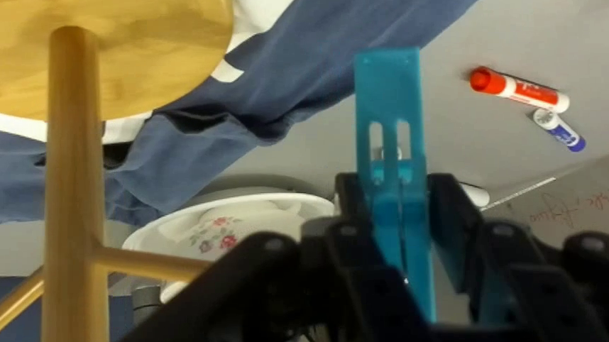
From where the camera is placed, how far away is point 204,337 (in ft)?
0.31

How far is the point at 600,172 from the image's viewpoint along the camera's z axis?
1054mm

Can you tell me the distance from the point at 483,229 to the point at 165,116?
0.825ft

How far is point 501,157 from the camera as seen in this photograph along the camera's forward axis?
561mm

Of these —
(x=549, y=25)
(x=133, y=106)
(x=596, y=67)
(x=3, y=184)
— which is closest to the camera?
(x=133, y=106)

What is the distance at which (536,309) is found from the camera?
0.309ft

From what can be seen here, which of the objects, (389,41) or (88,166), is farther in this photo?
(389,41)

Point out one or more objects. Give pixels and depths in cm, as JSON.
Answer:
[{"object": "light-blue peg", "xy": [386, 91], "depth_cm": 17.3}]

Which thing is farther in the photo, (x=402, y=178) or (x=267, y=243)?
(x=402, y=178)

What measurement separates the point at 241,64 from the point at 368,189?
16.8cm

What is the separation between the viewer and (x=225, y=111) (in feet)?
1.16

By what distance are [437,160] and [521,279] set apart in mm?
441

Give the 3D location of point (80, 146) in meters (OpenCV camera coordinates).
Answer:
(-0.095, -0.011, 0.219)

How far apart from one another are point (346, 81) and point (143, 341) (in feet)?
0.93

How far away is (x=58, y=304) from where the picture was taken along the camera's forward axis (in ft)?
0.63

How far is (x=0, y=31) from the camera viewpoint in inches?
9.40

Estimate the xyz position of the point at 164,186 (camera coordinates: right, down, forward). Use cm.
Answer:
(-11.2, 1.2, 41.6)

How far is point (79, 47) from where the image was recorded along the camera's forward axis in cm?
24.1
